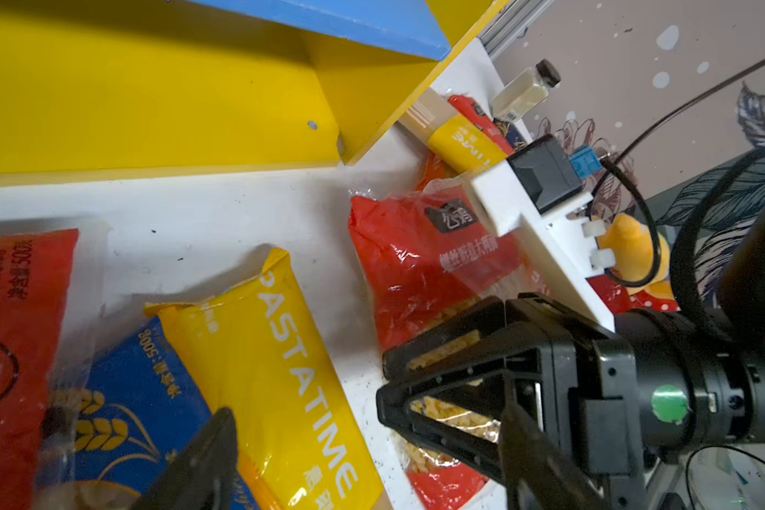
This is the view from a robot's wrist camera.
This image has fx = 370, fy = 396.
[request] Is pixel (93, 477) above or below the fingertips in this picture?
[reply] below
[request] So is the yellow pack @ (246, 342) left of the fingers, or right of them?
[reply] left
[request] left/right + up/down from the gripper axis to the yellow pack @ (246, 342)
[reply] 68 mm to the left / 69 mm down
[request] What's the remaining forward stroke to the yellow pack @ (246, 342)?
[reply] around 93 mm
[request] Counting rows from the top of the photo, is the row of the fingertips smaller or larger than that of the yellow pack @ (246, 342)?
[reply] larger
